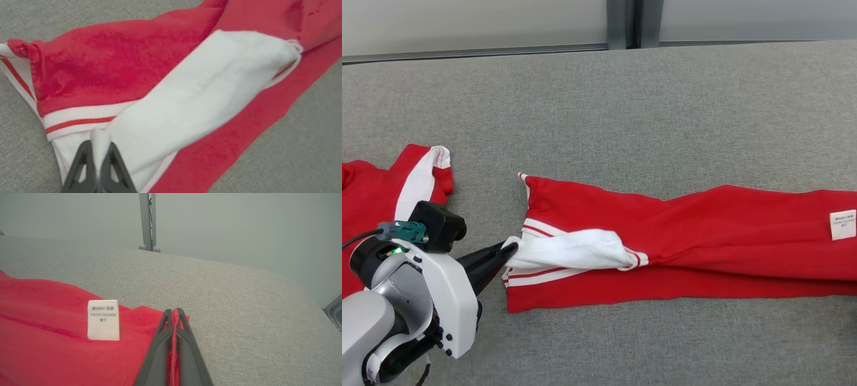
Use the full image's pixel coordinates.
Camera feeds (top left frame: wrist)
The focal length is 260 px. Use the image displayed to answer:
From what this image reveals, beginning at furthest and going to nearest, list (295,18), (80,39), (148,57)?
(295,18)
(148,57)
(80,39)

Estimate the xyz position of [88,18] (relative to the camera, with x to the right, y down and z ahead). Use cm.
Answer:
(-7.0, -6.7, 22.1)

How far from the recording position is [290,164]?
22.8cm

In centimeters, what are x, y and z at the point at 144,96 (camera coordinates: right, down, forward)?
(-1.8, 0.0, 18.5)

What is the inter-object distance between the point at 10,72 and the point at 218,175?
0.535 ft

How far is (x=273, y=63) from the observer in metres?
0.22

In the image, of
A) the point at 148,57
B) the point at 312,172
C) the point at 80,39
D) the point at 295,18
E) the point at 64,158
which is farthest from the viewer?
the point at 295,18

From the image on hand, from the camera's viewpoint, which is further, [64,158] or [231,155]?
[231,155]

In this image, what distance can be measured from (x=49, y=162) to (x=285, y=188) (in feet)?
0.58

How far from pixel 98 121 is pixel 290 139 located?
16.4 cm

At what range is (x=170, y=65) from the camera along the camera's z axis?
205 millimetres

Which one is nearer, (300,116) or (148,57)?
(148,57)

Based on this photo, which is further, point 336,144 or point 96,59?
point 336,144

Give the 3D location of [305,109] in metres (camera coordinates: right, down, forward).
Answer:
(0.118, 0.013, 0.265)

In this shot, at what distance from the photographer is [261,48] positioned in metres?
0.22

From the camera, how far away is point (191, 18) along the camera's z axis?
23.6cm

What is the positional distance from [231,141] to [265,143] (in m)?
0.04

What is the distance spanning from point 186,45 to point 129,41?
0.161 ft

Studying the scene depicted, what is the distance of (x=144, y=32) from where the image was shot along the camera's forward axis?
20.0 centimetres

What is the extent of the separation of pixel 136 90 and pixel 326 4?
8.09 inches

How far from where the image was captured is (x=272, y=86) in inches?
9.80

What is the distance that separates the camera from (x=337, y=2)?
28.8 cm

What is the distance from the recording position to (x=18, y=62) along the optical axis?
0.16 m
